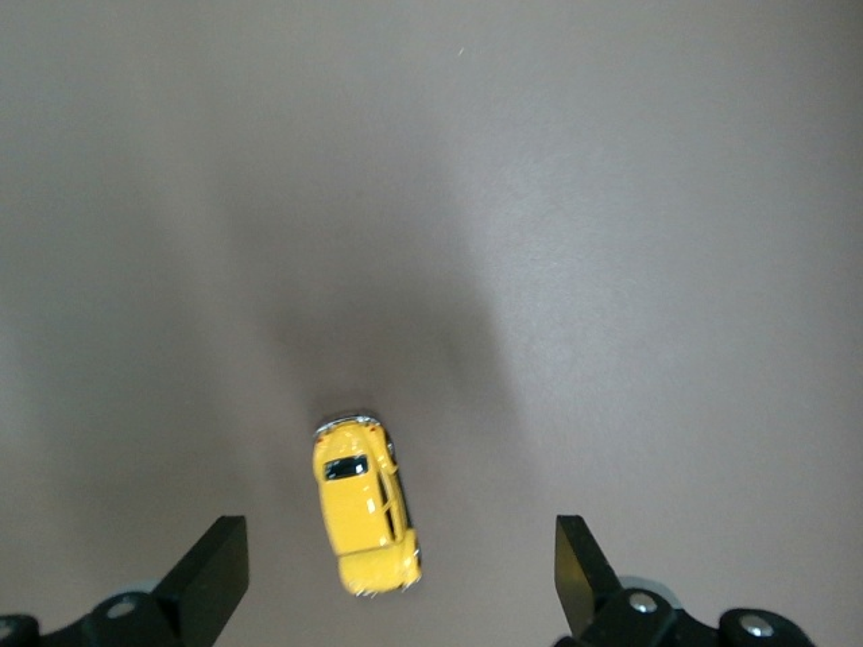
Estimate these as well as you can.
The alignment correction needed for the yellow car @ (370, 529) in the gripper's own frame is 27 mm left and 61 mm down.
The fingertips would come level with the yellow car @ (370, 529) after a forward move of 123 mm.
